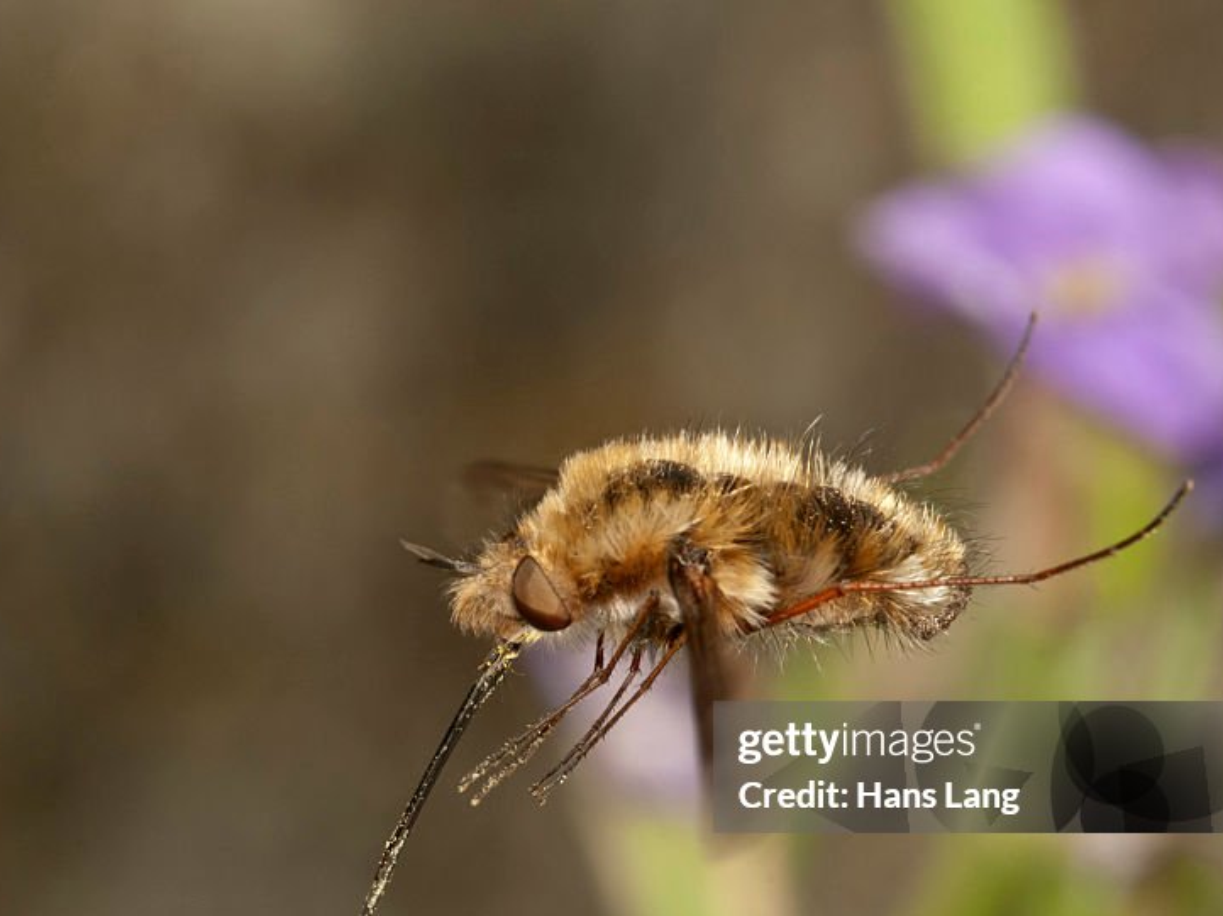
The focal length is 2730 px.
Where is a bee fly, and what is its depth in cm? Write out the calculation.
Position in the image: (697, 574)
Opposite edges: (468, 630), (1189, 485)
Span in the image = √((1189 − 468)² + (630 − 485)²) = 735 px
True span ≈ 1.5 cm
Distance = focal length × true span / span in the image = 2730 × 1.5 / 735 = 5.6 cm
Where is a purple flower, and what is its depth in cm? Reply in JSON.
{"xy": [1110, 293], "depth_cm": 8.6}
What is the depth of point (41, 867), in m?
0.118
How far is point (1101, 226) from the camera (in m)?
0.089
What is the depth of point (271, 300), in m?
0.119
